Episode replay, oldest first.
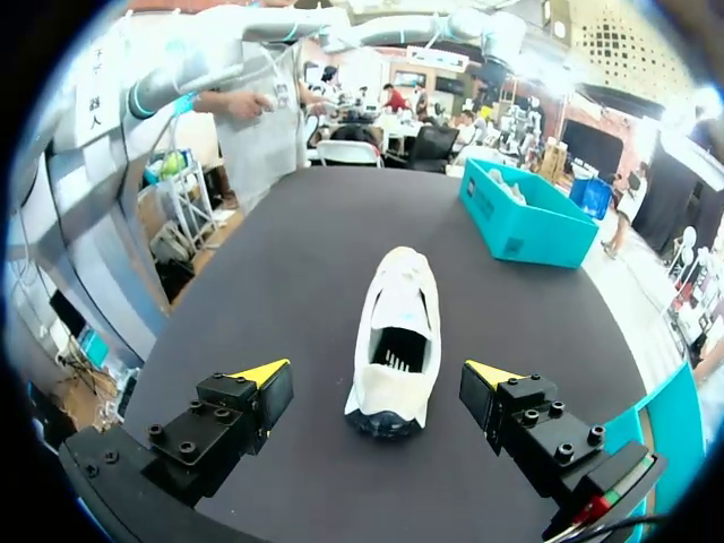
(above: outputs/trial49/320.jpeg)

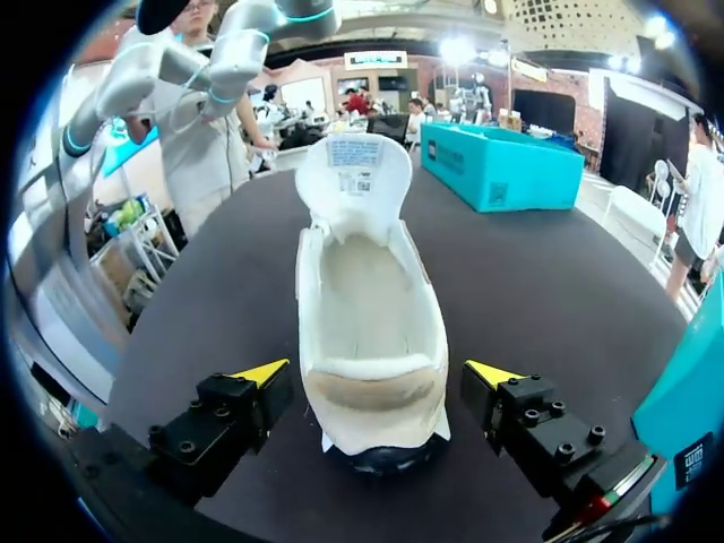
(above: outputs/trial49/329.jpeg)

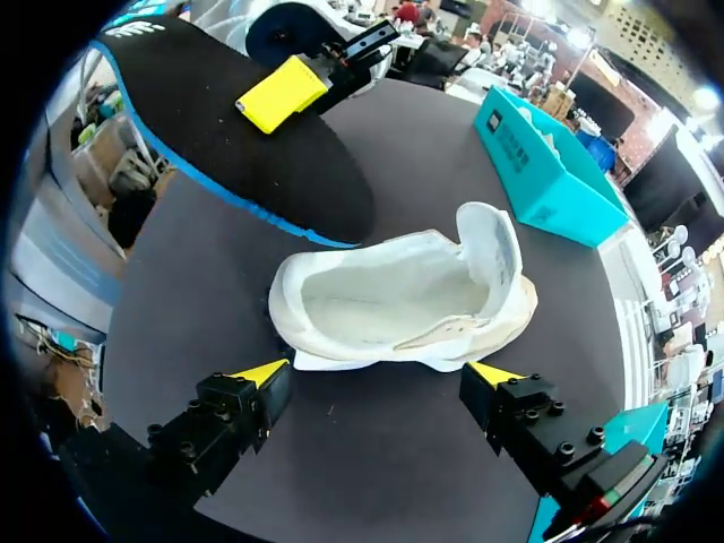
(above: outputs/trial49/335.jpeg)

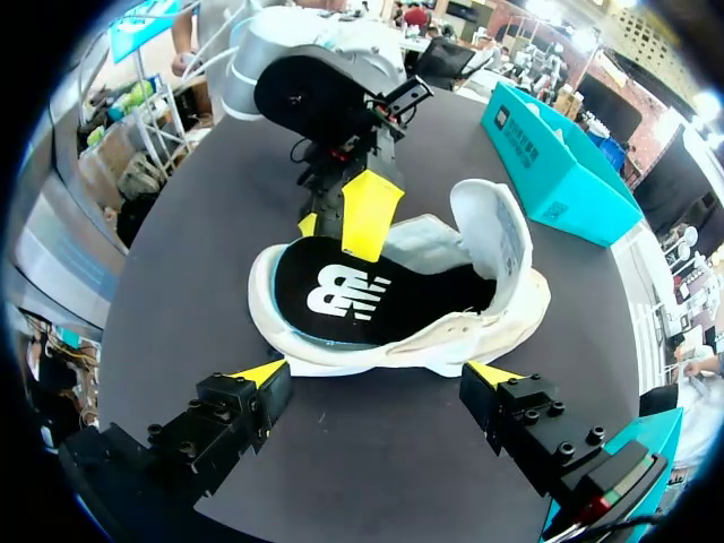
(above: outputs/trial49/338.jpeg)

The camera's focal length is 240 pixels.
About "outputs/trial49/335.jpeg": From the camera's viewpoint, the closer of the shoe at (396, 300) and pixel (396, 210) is the shoe at (396, 300).
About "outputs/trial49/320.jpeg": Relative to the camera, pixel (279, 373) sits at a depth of 0.3 feet.
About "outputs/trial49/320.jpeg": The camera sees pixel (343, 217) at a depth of 1.9 feet.
